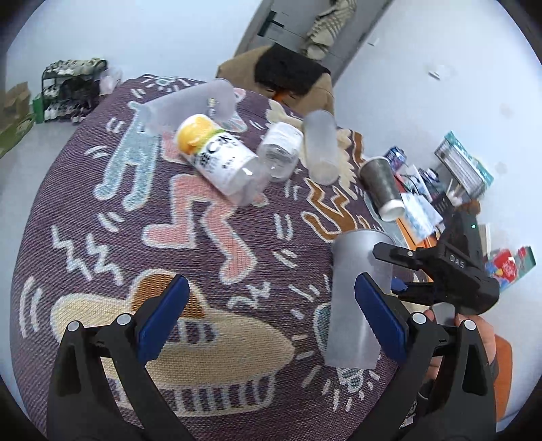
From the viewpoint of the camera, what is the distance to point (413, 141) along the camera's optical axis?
3.021ft

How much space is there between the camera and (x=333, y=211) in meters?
0.352

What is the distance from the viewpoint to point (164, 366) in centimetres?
12.3

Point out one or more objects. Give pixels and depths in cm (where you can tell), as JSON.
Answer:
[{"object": "rug", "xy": [102, 237], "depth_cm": 15.8}, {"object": "grey paper cup", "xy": [381, 186], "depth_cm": 41.2}, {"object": "yellow-capped bottle", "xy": [216, 155], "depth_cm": 22.5}, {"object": "clear bottle", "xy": [280, 149]}]

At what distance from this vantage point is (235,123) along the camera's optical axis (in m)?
0.393

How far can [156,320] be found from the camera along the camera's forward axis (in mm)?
72

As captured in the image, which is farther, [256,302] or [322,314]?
[322,314]

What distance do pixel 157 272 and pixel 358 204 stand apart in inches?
15.31

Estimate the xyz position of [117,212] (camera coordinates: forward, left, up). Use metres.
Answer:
(0.181, 0.166, 0.005)

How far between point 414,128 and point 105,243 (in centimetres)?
134.7

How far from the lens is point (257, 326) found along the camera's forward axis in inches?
7.18

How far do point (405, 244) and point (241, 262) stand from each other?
0.393 meters

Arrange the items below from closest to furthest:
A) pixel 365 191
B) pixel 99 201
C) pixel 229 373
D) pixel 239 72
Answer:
pixel 229 373, pixel 99 201, pixel 365 191, pixel 239 72

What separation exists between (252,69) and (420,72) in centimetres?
102.9

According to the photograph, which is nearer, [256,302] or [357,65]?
[256,302]

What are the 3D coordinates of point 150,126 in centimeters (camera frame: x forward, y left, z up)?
(26.3, 18.8, 14.1)

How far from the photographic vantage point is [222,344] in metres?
0.157

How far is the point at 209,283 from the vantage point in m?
0.189
